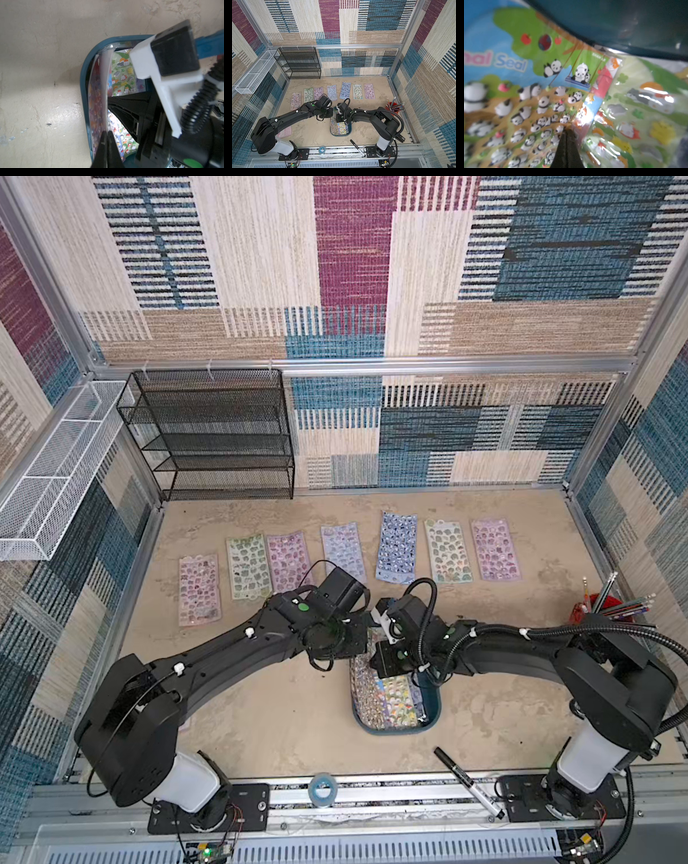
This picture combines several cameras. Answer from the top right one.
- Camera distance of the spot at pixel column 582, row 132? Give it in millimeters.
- 96 millimeters
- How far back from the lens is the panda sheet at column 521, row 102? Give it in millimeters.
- 61 millimeters
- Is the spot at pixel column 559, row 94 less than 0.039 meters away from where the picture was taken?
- no
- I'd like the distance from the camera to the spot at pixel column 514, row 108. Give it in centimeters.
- 6.0 centimeters
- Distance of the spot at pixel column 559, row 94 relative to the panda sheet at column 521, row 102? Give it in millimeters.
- 28 millimeters
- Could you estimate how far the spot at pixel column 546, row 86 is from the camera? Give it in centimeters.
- 6.8 centimeters
